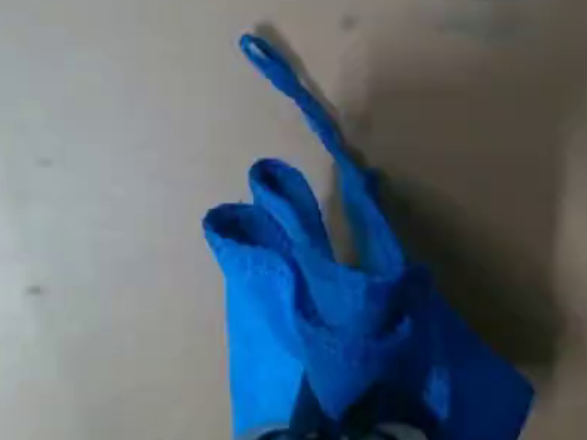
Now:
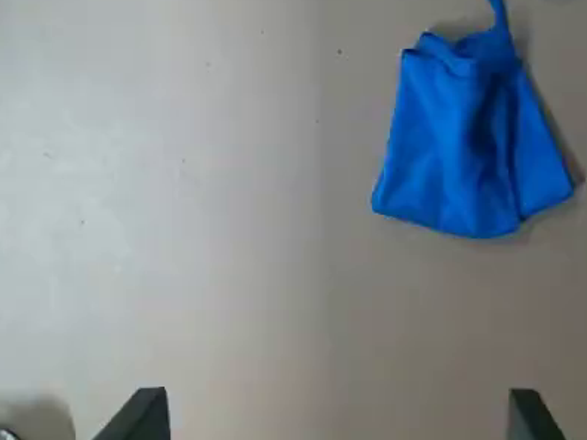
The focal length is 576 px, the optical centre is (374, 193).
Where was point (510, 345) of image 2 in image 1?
out of view
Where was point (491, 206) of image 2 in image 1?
hidden
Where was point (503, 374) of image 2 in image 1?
out of view
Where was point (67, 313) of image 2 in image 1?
out of view
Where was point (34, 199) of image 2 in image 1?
out of view
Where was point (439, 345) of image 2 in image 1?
out of view
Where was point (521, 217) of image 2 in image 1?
hidden
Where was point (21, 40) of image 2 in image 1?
out of view
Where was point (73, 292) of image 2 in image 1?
out of view
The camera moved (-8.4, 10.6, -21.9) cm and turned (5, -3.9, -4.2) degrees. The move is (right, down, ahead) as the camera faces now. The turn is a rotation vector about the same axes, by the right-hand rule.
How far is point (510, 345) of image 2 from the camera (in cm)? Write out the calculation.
Match in image 1: out of view, so can't triangulate
Depth by eye ≈ 50.4 cm
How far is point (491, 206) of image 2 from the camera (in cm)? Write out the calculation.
Match in image 1: hidden, so can't triangulate
Depth by eye ≈ 44.3 cm
